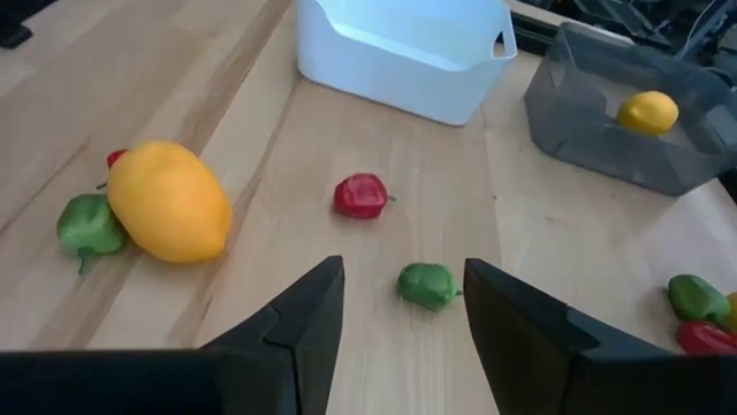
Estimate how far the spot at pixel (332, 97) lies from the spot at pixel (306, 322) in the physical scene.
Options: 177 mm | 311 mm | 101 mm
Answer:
311 mm
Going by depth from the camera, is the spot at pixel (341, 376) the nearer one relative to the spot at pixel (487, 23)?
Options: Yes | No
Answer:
Yes
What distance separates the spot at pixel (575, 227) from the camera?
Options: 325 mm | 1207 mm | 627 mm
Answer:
325 mm
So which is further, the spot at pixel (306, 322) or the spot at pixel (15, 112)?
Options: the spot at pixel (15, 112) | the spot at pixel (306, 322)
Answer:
the spot at pixel (15, 112)
